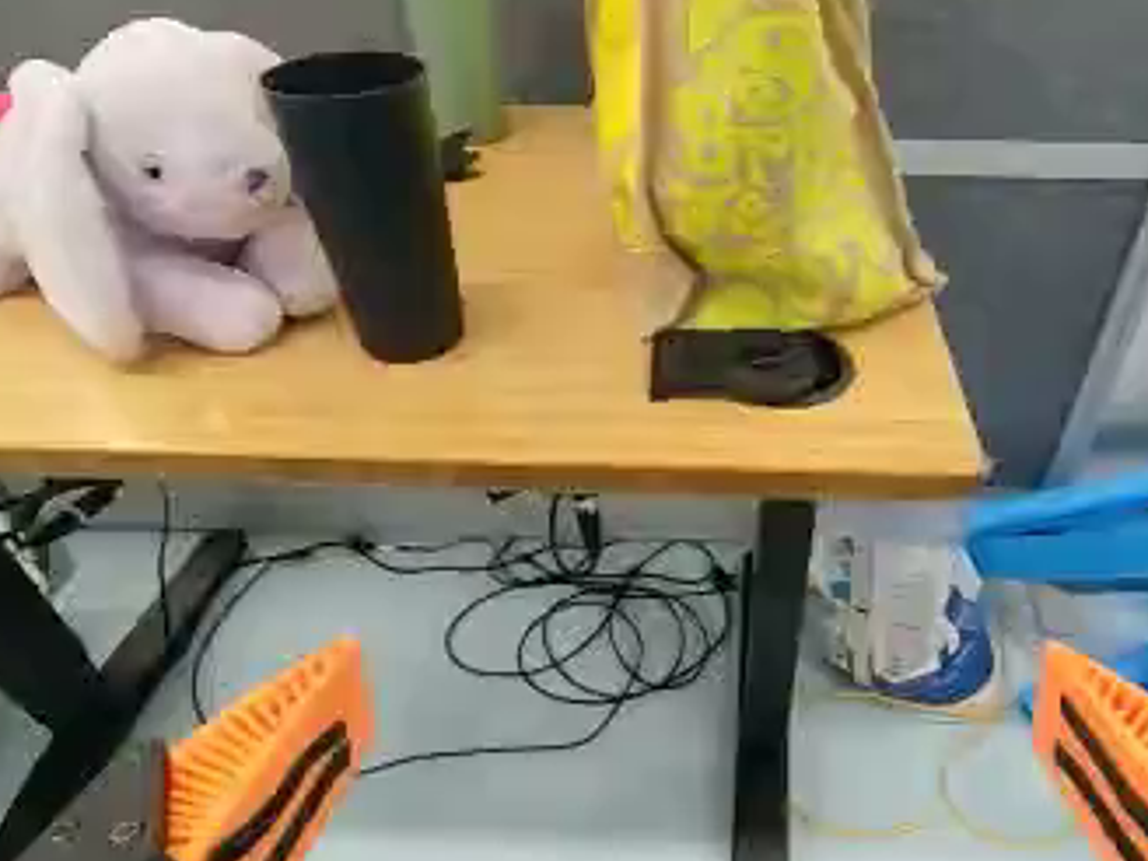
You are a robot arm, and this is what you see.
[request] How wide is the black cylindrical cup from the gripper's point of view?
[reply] Approximately 7.2 cm.
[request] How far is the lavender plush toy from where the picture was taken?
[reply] Approximately 48.1 cm.
